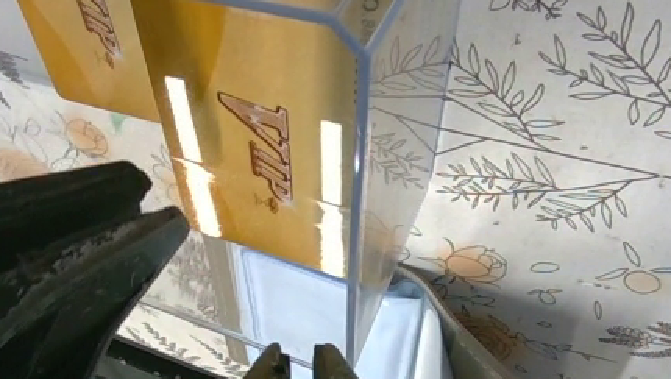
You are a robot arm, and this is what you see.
pixel (7, 251) camera depth: 121 millimeters.
3D distance between pixel (259, 233) and pixel (426, 80): 55 millimeters.
which farther pixel (411, 53) or pixel (593, 103): Pixel (593, 103).
pixel (426, 80) depth: 148 millimeters.
Euclidean pixel (593, 103)–pixel (411, 53): 48 millimeters.
